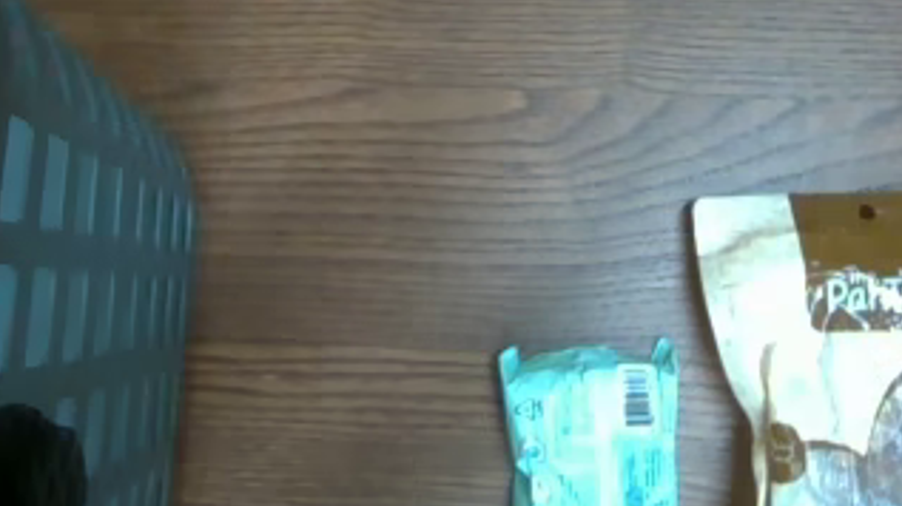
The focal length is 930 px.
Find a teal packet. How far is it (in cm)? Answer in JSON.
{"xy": [590, 399], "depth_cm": 39.5}
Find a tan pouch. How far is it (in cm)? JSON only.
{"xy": [874, 288], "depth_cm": 39.0}
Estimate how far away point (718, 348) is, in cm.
39.5
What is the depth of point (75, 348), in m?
0.267
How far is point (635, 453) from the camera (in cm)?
39.1
